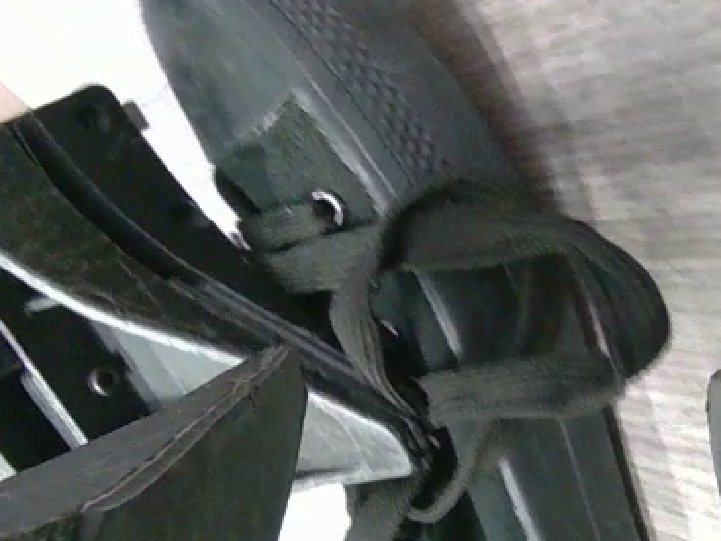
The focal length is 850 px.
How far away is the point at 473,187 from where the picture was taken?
160mm

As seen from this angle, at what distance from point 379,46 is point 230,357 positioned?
0.072 m

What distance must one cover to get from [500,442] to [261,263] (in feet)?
0.241

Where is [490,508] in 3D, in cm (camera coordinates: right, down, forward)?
(2.8, 5.0, 17.6)

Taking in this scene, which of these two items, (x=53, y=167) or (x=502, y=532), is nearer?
(x=502, y=532)

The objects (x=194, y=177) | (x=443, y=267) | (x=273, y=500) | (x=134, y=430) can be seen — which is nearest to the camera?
(x=134, y=430)

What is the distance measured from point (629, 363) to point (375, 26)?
0.260ft

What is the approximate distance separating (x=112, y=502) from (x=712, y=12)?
0.328 ft

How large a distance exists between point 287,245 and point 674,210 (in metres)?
0.088

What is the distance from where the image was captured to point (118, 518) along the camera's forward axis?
87mm

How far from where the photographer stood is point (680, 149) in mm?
132

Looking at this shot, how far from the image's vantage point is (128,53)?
451 mm

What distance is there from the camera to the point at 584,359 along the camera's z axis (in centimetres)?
14.9

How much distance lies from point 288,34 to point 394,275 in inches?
1.96

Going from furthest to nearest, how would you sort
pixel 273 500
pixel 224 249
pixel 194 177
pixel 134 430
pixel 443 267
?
pixel 194 177 > pixel 224 249 > pixel 443 267 > pixel 273 500 > pixel 134 430

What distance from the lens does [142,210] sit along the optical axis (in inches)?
8.31

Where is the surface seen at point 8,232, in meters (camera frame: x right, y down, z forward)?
(-0.072, -0.008, 0.195)

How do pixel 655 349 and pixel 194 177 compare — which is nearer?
pixel 655 349

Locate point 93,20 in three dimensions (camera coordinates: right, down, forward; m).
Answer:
(-0.141, -0.135, 0.492)

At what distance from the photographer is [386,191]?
0.534ft

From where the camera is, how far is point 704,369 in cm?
14.7

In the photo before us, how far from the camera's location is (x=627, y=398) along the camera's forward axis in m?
0.174

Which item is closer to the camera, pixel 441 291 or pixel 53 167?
pixel 441 291
